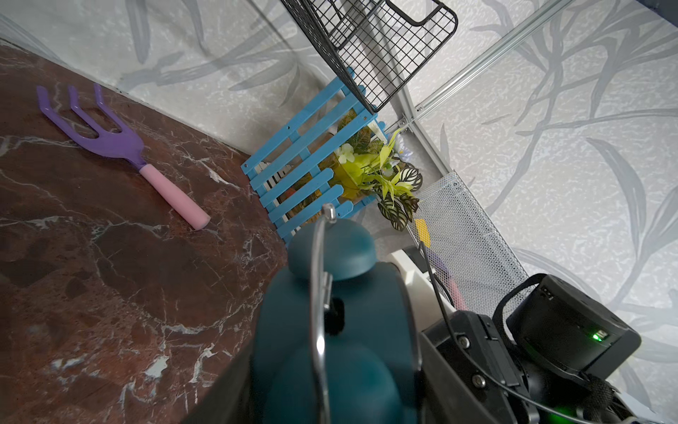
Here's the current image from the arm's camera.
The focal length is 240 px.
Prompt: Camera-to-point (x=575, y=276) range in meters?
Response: 0.563 m

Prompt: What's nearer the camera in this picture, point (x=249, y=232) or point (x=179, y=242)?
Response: point (x=179, y=242)

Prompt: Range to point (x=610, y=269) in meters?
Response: 0.538 m

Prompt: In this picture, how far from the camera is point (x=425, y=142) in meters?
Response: 0.751 m

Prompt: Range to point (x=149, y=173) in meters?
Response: 0.314 m

